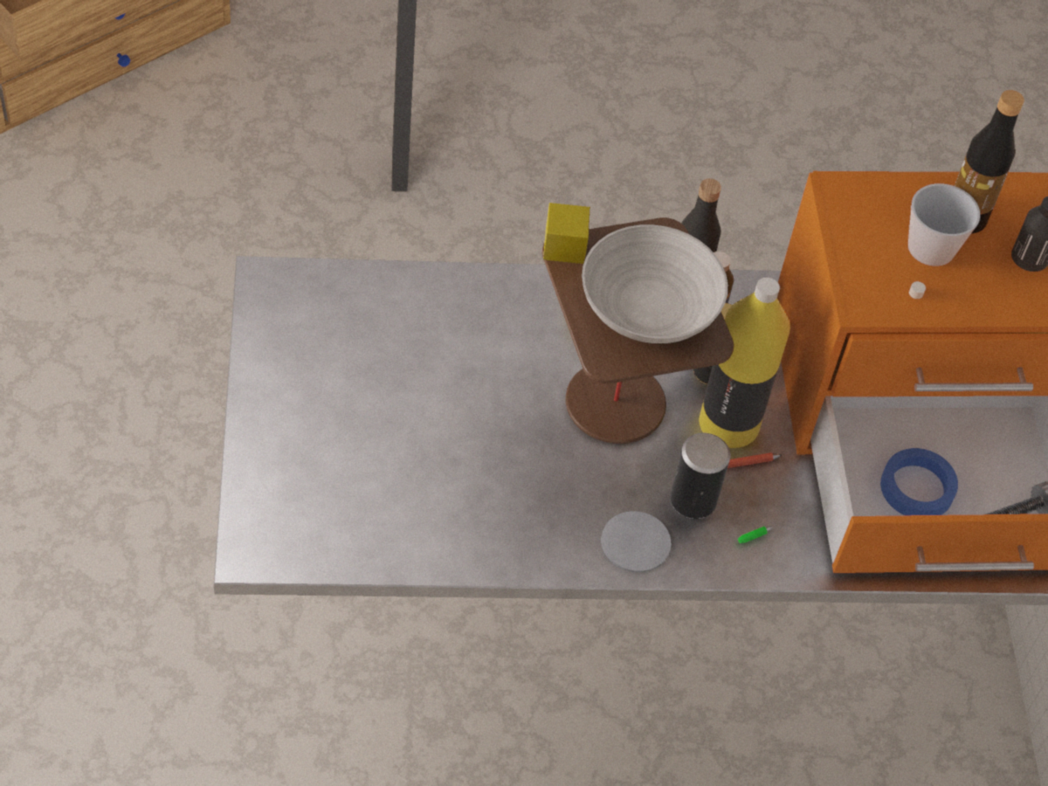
Question: Need depth of the plug at [754, 534] from the camera. Give it in metres. Leave out the unit.
Answer: 2.75

Question: Need to know if the spot at [636, 638] is further from the camera than the coaster at [636, 541].
Answer: yes

Question: Compare the depth of the spot at [586, 419] and the spot at [721, 686]. Which is farther?
Answer: spot at [721, 686]

Question: distance from camera to the bottle at [990, 156]? Give it in metres. Leave out the unit.
Answer: 2.61

Question: For this image, determine the depth of the block at [567, 233]. Give it in metres. Leave out the unit.
Answer: 2.66

